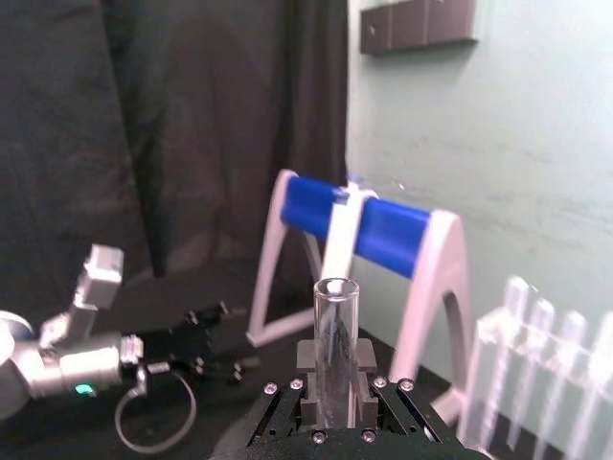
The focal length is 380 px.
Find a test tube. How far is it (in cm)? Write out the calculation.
Pixel: (335, 407)
Opposite edges: (315, 353), (354, 353)
Size in pixels = 354 − 315 = 39 px
Actual size ≈ 1.4 cm
Depth = focal length × actual size ÷ size in pixels = 380 × 1.4 ÷ 39 = 13.6 cm
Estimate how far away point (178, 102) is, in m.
0.746
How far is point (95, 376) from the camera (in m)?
0.385
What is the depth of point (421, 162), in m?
0.805
